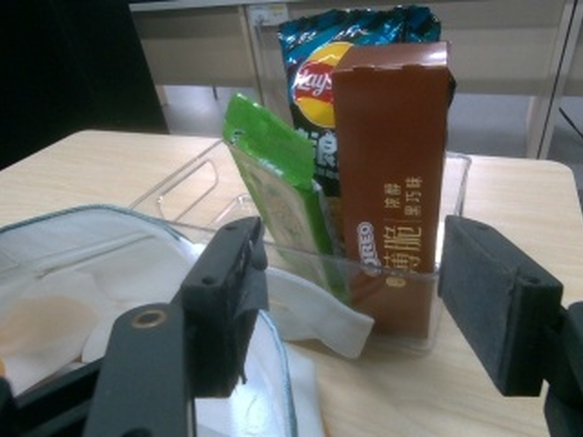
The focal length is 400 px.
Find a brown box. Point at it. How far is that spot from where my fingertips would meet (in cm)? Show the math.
Where the fingertips would meet: at (348, 242), depth ≈ 11.2 cm
Brown box: at (392, 79), depth ≈ 17.4 cm
Forward = object depth - fingertip depth = 17.4 - 11.2 = 6.2 cm
Right of the fingertips ≈ 2.4 cm
Down from the fingertips ≈ -6.8 cm
Distance = √(forward² + right² + down²) = √(6.2² + 2.4² + (-6.8)²) = 9.5 cm
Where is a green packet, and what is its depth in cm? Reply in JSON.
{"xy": [272, 153], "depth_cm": 24.2}
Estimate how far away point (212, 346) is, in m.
0.072
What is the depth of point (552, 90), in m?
1.372
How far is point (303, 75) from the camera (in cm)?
27.9
